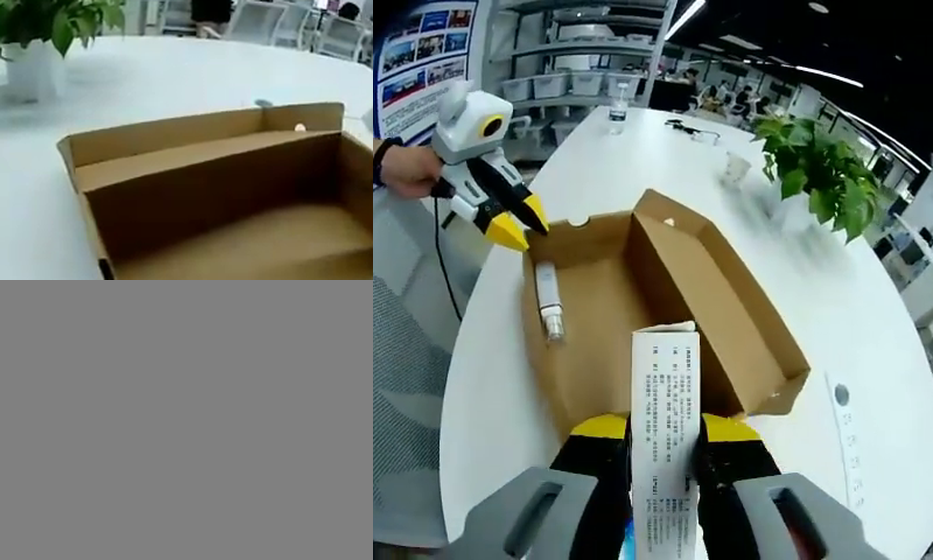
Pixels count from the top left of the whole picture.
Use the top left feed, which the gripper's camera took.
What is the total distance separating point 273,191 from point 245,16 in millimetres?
1999

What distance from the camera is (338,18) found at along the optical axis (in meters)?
2.70

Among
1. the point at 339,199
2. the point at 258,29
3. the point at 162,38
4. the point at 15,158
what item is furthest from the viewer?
the point at 258,29

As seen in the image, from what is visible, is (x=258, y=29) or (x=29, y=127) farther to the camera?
(x=258, y=29)

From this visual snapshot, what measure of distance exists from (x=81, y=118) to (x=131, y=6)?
9.111 feet

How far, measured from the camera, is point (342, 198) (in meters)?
0.31

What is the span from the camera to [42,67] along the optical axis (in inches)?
19.75

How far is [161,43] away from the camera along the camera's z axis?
965mm

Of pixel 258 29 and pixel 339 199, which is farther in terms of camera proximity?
pixel 258 29

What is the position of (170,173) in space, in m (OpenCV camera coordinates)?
(-0.013, 0.026, 0.232)

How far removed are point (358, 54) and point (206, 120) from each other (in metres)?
3.48

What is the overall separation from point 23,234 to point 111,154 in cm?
14.7

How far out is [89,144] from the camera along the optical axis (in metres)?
0.34

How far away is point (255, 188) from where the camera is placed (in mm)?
289

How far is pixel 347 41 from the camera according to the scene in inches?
110.59

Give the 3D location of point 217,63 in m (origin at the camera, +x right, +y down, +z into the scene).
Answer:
(0.079, -0.212, 0.788)

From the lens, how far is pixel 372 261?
9.49 inches

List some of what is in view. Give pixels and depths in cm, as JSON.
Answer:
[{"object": "brown cardboard shoe box", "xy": [223, 188], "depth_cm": 26.8}, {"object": "potted plant", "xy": [38, 4], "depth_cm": 39.8}]
